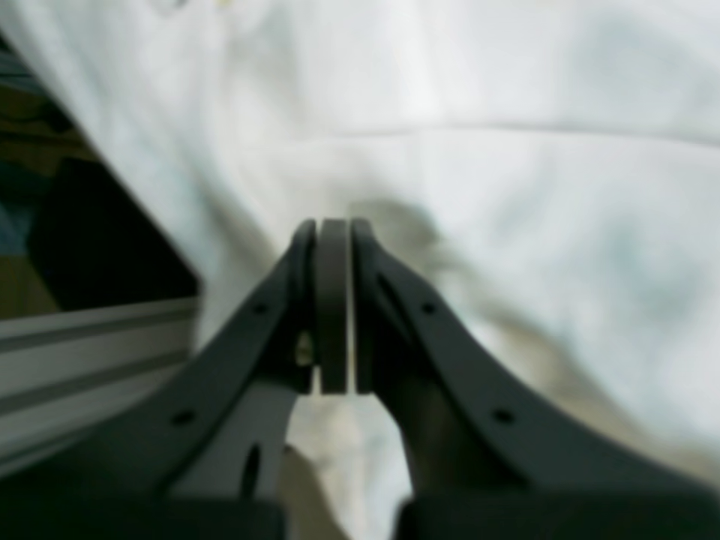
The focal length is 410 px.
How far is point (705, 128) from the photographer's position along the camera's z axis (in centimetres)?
11.5

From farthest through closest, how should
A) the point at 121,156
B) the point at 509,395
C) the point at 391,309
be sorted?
the point at 121,156, the point at 391,309, the point at 509,395

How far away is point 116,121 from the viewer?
0.207 metres

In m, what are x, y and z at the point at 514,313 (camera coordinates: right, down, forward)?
(0.050, 0.014, 0.135)

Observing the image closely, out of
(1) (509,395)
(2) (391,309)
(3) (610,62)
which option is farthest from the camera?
(3) (610,62)

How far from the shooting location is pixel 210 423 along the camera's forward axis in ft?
0.186

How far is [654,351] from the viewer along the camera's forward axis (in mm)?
119

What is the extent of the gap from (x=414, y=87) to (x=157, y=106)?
126mm

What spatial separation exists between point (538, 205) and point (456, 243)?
0.028m

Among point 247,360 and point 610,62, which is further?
point 610,62

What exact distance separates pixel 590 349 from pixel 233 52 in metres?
0.179

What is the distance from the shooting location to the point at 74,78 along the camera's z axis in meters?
0.218

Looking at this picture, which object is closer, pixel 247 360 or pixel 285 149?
pixel 247 360

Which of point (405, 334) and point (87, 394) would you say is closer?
point (405, 334)

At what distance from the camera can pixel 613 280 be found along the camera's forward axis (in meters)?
0.123

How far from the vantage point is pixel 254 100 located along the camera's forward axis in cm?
17.4

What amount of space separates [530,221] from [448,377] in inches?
3.31

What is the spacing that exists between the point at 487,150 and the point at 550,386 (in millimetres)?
80

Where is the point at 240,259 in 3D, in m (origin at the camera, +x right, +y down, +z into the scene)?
(-0.054, -0.005, 0.185)

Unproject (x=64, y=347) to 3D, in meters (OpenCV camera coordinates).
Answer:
(-0.131, 0.035, 0.177)

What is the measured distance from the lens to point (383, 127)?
0.499 ft

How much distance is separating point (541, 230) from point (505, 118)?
39 millimetres

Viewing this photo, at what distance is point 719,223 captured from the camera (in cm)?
11.3
